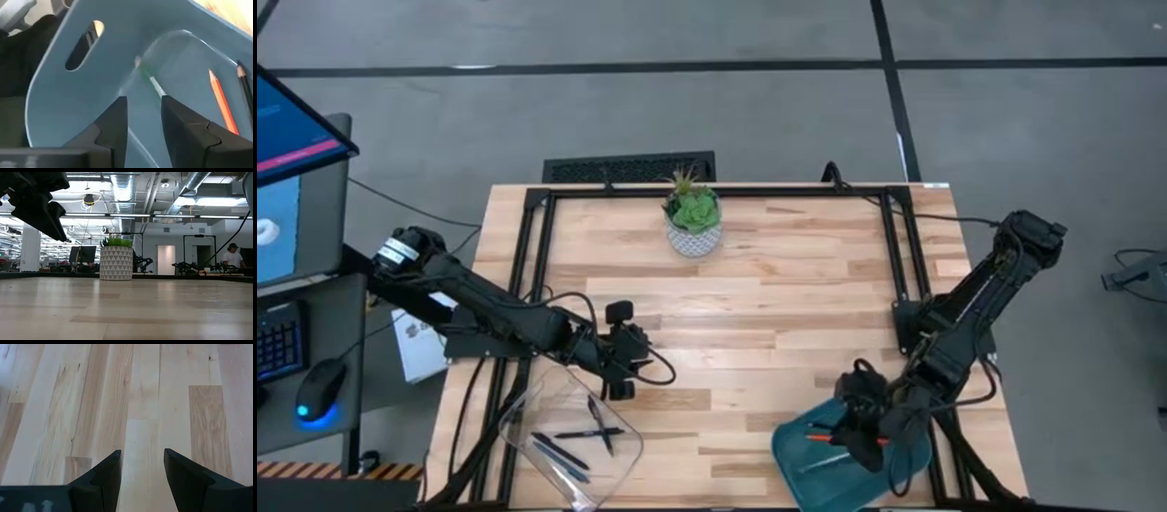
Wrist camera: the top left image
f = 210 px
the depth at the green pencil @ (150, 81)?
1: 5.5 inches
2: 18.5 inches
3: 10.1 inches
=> 3
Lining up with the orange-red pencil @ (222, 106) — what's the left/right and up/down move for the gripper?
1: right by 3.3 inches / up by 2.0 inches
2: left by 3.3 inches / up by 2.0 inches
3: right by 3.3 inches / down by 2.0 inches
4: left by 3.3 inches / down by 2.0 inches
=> 3
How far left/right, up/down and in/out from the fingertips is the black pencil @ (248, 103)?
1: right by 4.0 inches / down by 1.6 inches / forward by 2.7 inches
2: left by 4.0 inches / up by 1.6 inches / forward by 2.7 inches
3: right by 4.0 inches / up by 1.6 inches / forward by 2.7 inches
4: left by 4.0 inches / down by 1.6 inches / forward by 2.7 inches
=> 1
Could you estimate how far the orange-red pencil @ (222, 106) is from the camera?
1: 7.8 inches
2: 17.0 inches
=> 1
